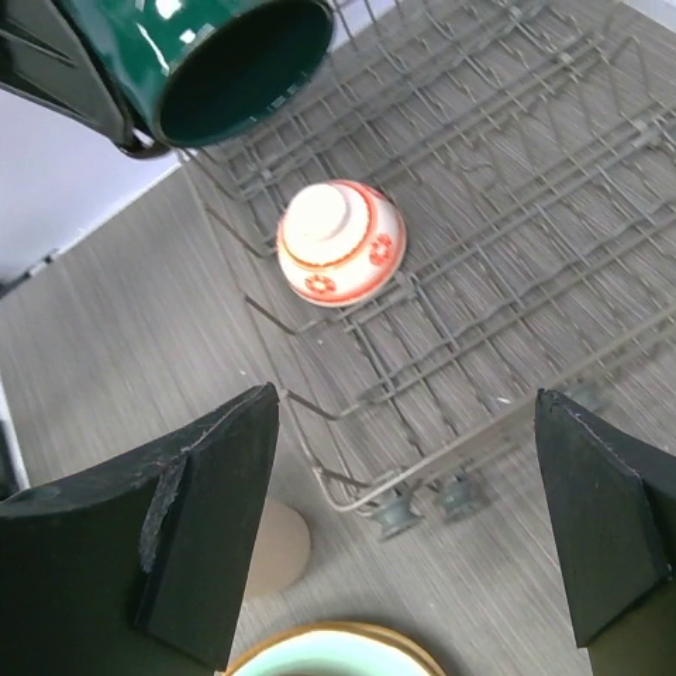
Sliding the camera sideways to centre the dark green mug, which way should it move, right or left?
left
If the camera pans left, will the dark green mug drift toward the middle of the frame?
yes
